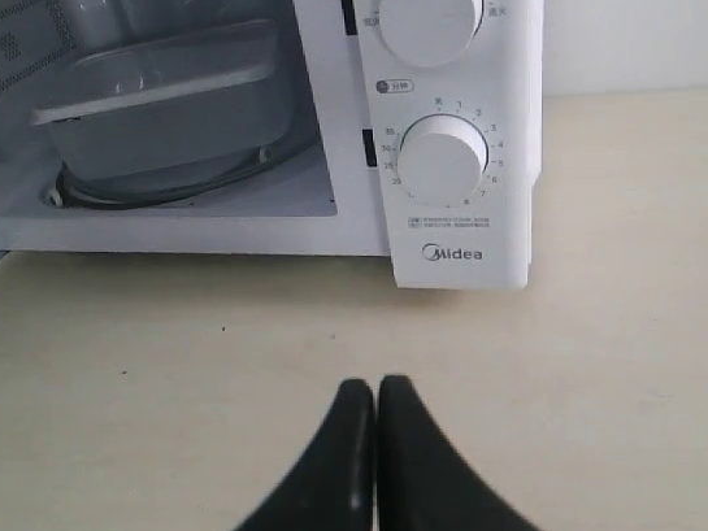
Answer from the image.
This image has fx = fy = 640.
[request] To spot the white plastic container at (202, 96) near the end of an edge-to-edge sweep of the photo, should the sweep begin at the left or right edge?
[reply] right
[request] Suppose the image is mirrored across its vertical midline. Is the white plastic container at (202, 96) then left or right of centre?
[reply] right
